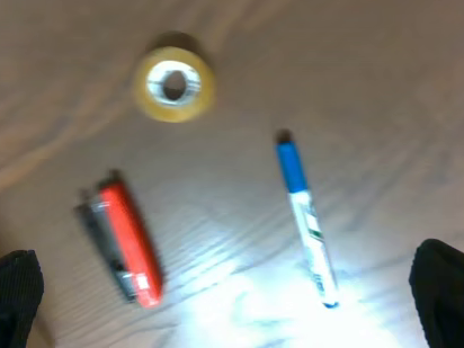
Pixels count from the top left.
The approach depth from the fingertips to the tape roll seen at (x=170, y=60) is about 196mm.
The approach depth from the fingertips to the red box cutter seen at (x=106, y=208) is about 170mm.
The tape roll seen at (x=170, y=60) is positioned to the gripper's left.
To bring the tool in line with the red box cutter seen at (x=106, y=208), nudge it left.
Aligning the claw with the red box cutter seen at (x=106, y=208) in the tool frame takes 87mm to the left and 97mm down.
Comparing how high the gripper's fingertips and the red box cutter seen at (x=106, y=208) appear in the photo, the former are lower.
